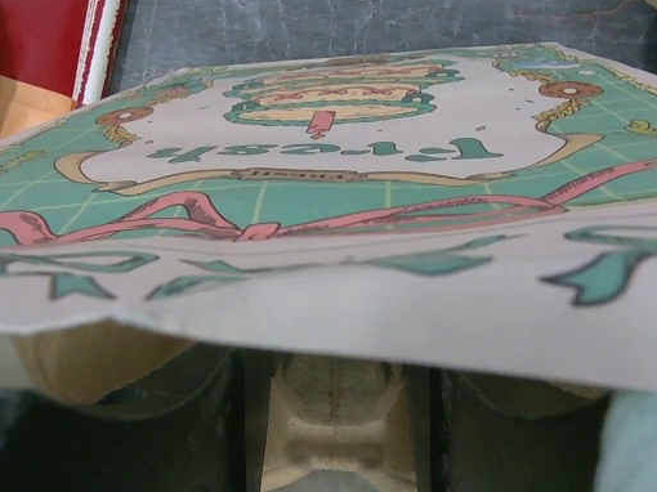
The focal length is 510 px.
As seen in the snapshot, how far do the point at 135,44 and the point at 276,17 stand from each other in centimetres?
9.0

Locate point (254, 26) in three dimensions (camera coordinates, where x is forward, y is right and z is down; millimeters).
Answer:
(301, -45, -133)

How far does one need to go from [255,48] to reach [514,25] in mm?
155

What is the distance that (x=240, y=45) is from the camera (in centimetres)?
30.4

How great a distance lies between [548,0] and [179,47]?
22.2 centimetres

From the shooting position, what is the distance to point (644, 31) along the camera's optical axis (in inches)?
10.90

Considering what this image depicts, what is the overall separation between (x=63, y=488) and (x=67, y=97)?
338 millimetres

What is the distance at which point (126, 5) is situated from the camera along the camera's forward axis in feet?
0.986

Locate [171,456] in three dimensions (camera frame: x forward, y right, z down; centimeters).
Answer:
(4.8, -1.5, 2.0)

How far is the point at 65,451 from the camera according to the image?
3.4 cm

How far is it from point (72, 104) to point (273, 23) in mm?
134

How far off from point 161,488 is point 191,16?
31.1 cm

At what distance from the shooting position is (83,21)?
30.5cm

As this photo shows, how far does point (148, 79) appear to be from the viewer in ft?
1.036

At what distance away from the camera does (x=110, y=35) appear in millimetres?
297

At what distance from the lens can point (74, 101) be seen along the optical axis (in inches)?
12.20

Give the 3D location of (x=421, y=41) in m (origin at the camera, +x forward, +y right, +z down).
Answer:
(0.292, 0.055, -0.121)

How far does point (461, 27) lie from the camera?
288mm
